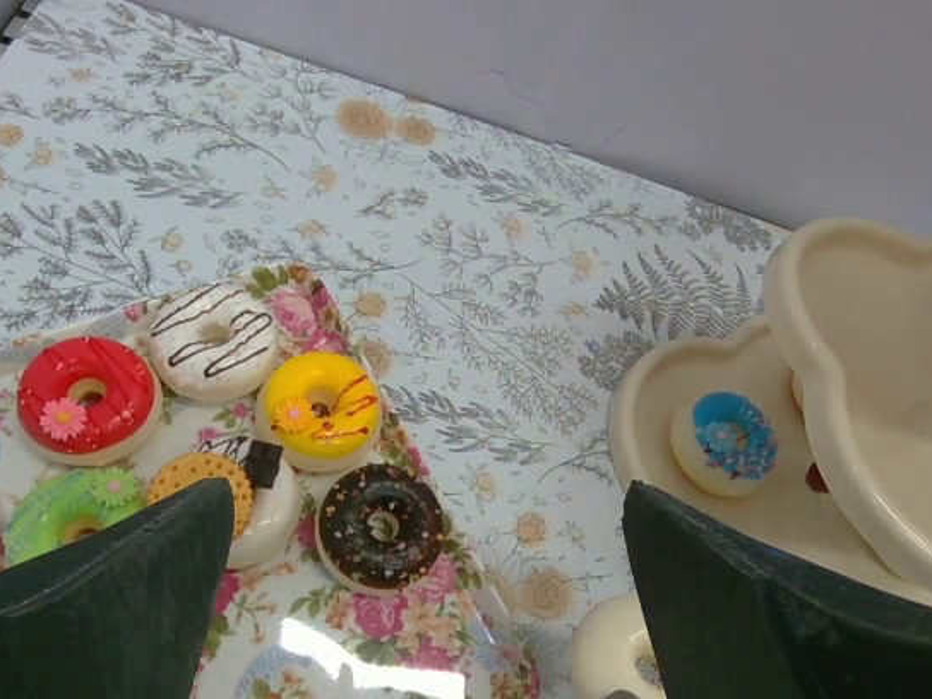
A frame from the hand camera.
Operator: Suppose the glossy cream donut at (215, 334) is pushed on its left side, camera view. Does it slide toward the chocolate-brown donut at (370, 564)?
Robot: yes
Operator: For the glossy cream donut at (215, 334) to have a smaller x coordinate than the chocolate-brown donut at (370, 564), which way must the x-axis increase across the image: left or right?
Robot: right
